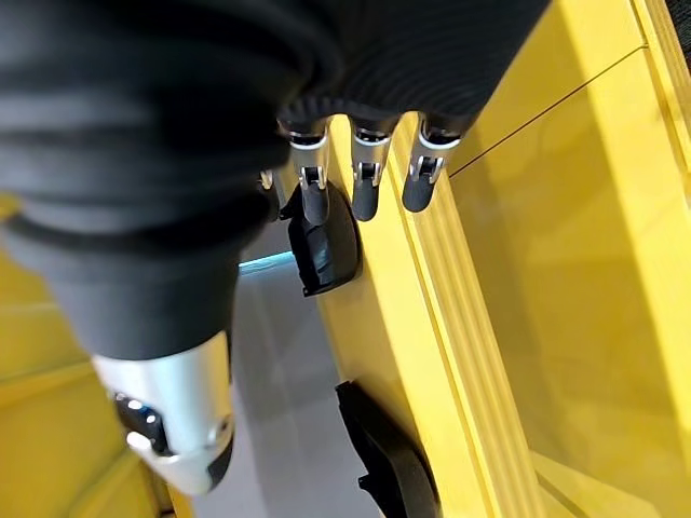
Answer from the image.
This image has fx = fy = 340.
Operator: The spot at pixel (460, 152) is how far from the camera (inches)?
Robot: 25 inches
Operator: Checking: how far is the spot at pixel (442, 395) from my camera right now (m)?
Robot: 0.28 metres
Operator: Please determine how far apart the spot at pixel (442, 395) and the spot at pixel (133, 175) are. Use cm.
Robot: 28 centimetres
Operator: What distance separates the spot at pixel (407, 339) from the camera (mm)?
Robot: 311 millimetres
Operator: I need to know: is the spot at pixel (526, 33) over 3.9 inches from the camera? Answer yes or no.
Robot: No
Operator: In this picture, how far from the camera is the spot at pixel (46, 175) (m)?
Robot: 0.04 metres
